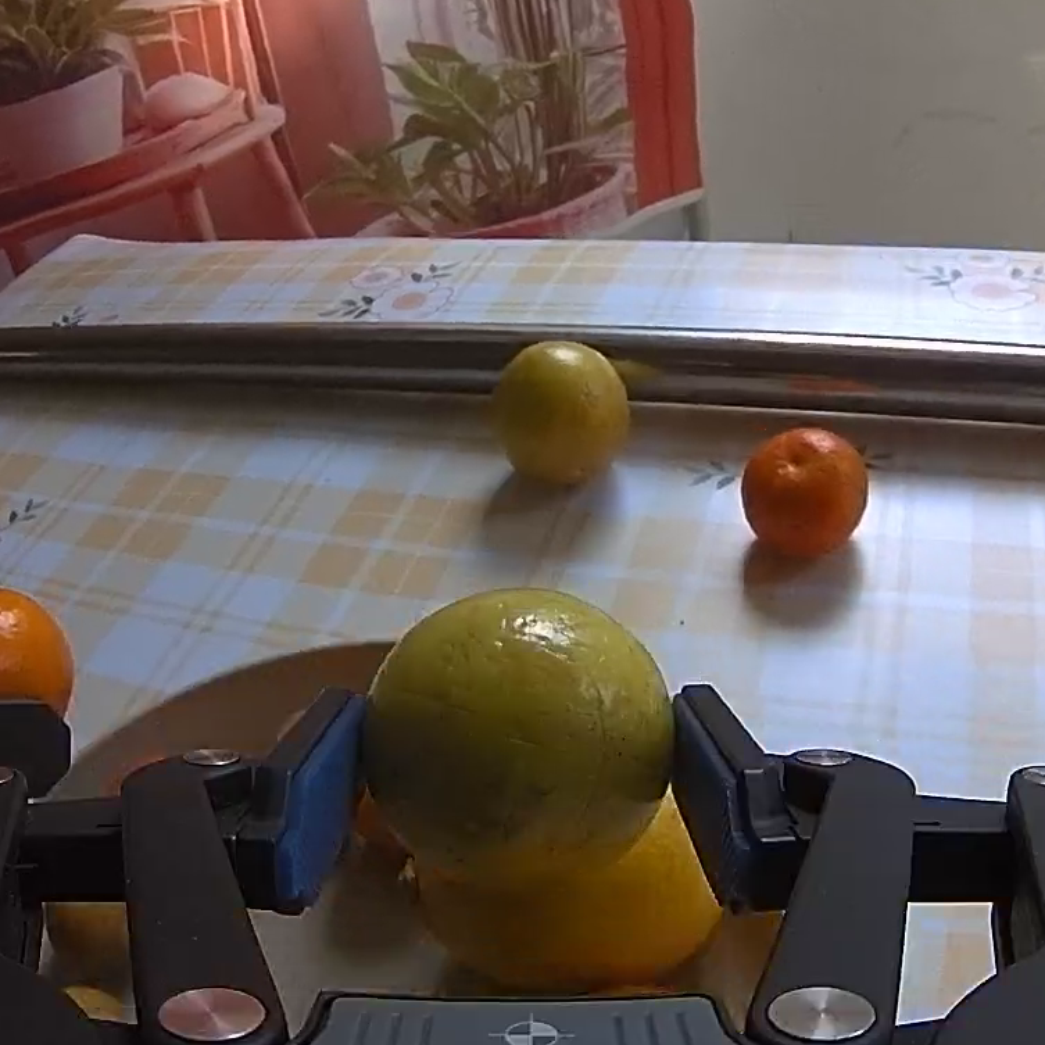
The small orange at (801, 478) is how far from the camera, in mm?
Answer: About 296 mm from the camera.
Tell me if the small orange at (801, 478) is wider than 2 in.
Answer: No
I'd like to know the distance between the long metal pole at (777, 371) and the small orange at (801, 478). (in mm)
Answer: About 71 mm apart.
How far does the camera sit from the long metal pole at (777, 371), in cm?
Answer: 35.6 cm.
